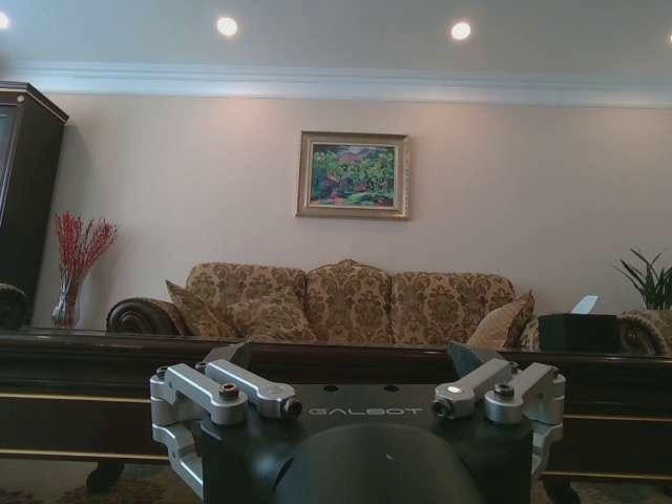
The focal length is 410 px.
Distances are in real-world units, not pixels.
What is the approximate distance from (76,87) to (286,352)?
3422 millimetres

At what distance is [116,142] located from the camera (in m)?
3.043

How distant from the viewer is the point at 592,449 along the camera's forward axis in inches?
26.55

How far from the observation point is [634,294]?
9.096 feet

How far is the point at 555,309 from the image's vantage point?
2698 mm

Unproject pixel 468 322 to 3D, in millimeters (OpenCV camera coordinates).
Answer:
(805, 395, 2394)

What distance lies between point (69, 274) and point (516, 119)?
10.868 ft

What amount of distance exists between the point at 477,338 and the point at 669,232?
1.887 metres

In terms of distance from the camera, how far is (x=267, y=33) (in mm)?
2756

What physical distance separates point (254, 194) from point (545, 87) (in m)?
2.331

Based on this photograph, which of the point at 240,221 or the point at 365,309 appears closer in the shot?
the point at 365,309

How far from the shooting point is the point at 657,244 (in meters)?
2.845

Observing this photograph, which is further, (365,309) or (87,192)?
(87,192)

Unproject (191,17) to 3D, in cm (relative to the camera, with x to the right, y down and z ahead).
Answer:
(-90.2, -154.5, 264.1)

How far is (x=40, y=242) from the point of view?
2.841 meters

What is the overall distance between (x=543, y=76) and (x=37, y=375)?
3521 millimetres

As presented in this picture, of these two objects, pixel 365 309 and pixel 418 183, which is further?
pixel 418 183

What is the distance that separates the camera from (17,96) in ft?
8.682

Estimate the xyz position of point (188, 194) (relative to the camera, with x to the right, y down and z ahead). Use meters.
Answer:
(-1.026, -0.436, 2.957)

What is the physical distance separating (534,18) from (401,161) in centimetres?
118.8

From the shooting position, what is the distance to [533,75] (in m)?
3.063
